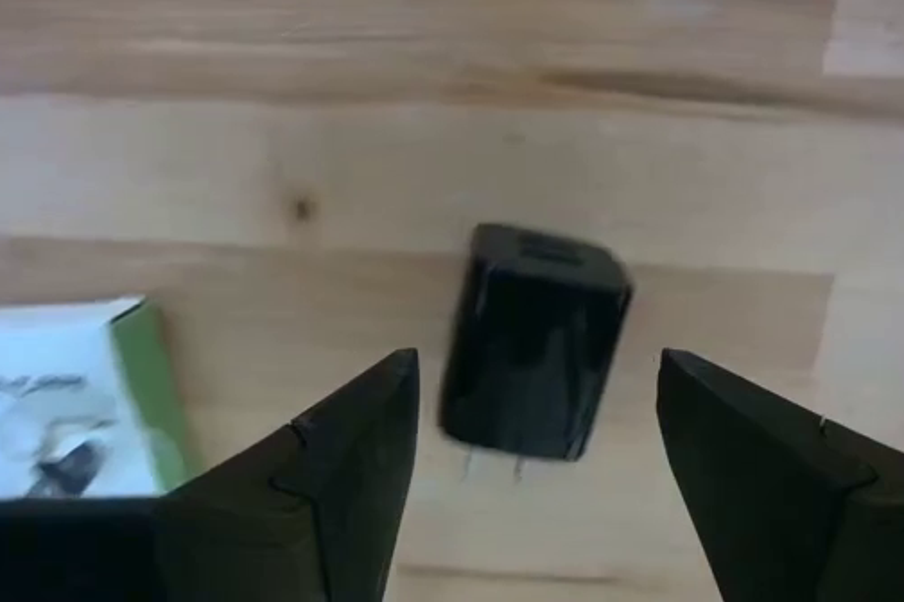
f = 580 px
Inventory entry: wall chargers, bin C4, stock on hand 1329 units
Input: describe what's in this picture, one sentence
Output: A black plug-in power adapter with two metal prongs lies on a wooden surface between two dark gripper fingers, with part of a white and green box at the left.
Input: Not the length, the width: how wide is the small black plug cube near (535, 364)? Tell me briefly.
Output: The small black plug cube near (535, 364) measures 3.4 centimetres across.
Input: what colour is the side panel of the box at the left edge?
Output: Green
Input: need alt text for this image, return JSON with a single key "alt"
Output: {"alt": "Black power adapter on a wooden surface between two gripper fingers, with a box partly visible at left"}
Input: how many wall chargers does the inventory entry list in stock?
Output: 1329 units
